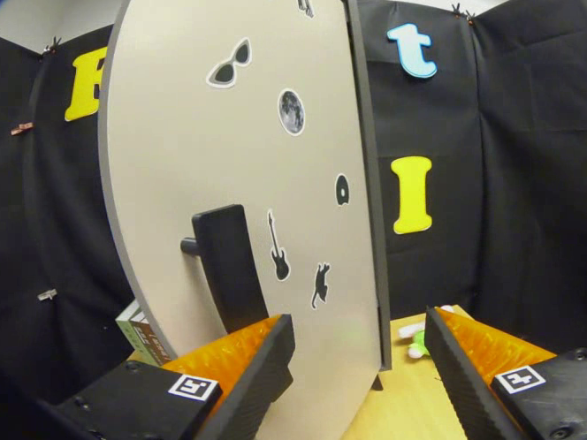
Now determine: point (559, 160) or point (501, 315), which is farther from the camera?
Point (501, 315).
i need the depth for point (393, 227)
106.8cm.
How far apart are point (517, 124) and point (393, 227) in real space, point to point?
69.1cm.
